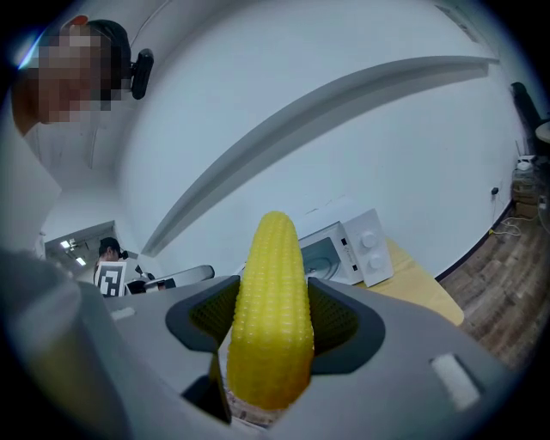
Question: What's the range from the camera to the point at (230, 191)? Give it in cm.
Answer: 85.4 centimeters.

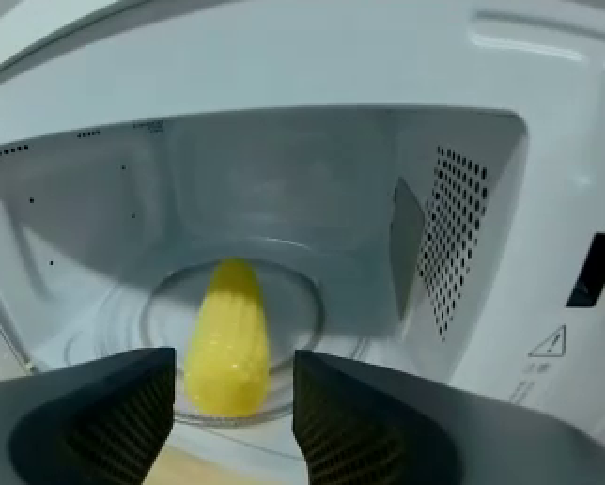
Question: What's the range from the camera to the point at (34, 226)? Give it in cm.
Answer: 18.1 centimeters.

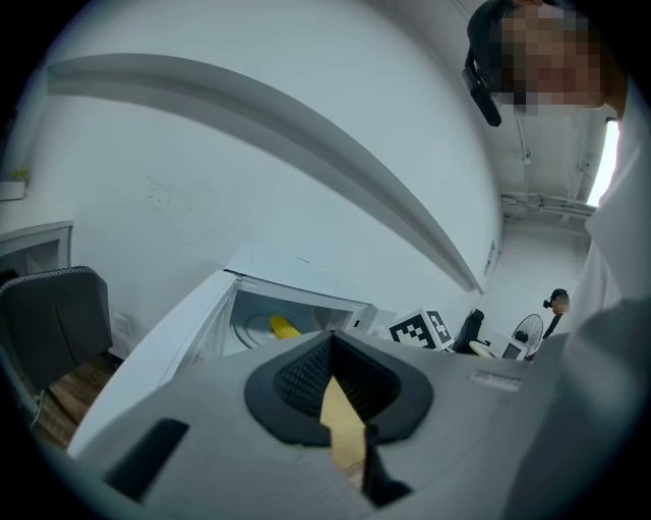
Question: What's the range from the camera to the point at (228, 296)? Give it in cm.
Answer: 20.1 centimeters.

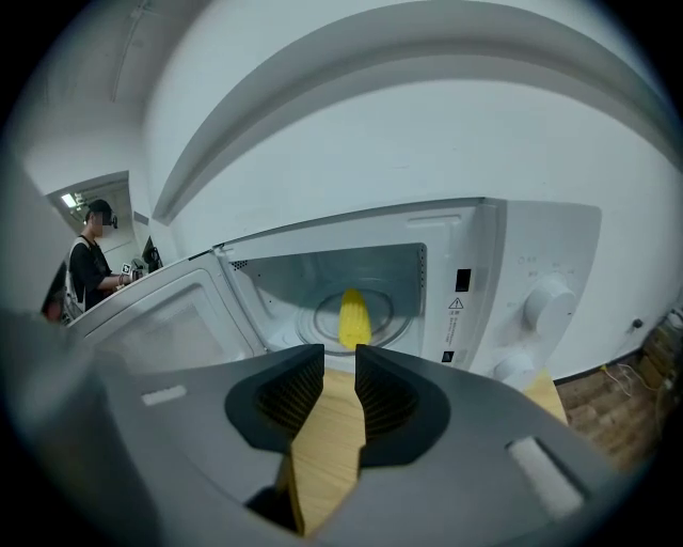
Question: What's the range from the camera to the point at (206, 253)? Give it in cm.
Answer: 20.5 centimeters.

